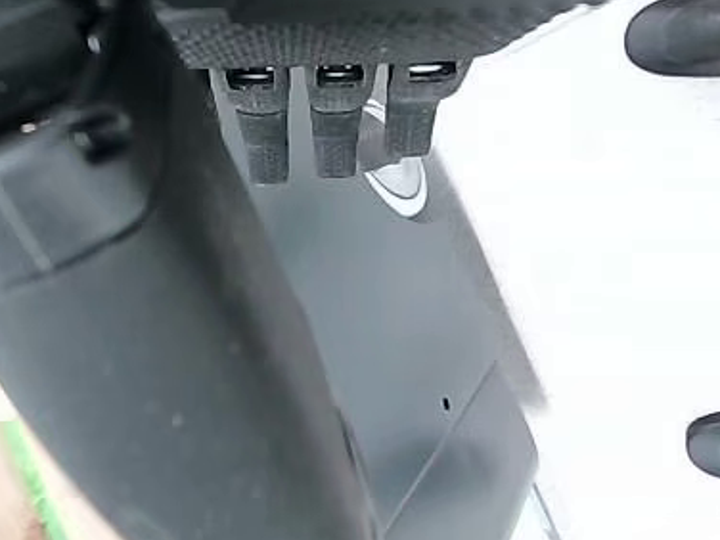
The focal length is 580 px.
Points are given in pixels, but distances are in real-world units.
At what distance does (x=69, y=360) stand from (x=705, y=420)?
66.5 cm

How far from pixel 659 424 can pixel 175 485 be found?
642 millimetres

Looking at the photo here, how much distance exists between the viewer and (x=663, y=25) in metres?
0.53

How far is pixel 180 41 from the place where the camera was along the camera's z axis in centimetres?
6.9

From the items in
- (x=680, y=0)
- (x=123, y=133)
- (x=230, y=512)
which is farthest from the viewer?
(x=680, y=0)

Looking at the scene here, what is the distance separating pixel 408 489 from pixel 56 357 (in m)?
0.42

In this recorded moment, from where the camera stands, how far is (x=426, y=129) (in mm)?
157

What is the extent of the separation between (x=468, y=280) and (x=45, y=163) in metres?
0.60

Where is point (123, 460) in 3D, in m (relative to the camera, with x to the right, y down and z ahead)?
(-0.027, 0.022, 0.064)

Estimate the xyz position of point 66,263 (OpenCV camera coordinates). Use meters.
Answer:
(-0.028, -0.001, 0.051)

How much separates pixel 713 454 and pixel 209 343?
664mm

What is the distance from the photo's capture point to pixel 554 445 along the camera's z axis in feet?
2.15

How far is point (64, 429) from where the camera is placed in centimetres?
6.1

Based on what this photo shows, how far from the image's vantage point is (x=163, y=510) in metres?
0.07

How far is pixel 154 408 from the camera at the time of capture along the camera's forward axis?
0.06 metres

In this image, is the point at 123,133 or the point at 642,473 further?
the point at 642,473

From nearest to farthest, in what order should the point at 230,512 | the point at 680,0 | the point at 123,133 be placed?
1. the point at 123,133
2. the point at 230,512
3. the point at 680,0

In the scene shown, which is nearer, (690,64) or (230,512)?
(230,512)

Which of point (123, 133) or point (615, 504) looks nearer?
point (123, 133)

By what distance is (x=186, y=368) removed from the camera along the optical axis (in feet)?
0.20

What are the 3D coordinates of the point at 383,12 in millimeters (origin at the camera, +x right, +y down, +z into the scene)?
(2, -28, 62)

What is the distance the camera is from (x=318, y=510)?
0.254ft

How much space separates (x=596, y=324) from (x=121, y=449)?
601mm
